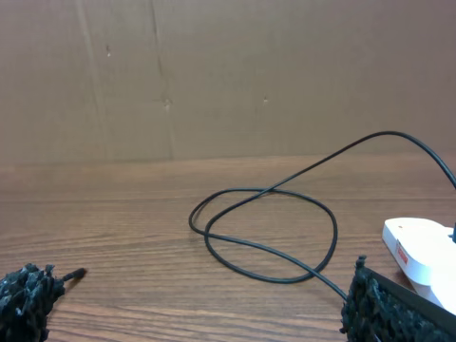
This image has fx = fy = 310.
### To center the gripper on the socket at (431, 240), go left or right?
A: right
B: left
A

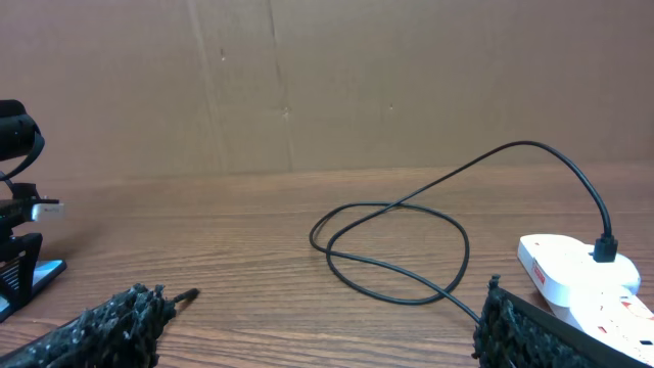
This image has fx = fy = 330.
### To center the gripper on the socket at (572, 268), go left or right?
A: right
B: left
A

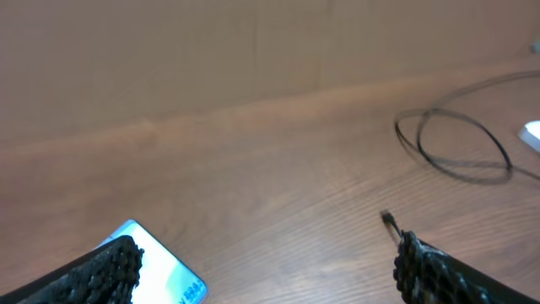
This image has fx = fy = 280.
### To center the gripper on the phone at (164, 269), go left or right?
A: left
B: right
A

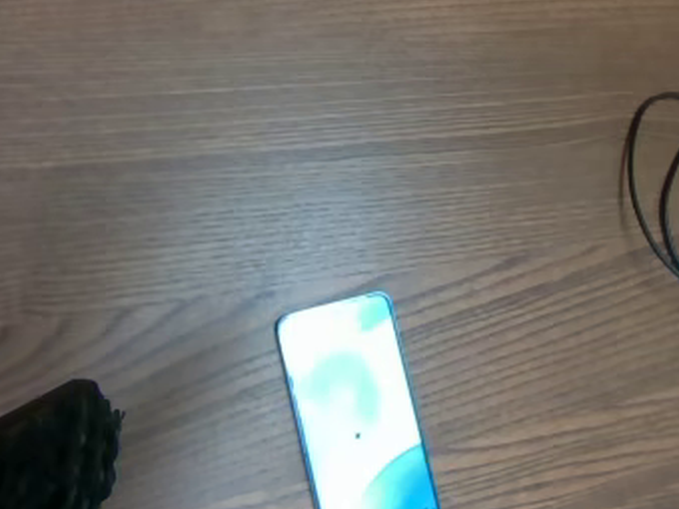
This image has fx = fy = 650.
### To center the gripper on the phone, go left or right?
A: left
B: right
A

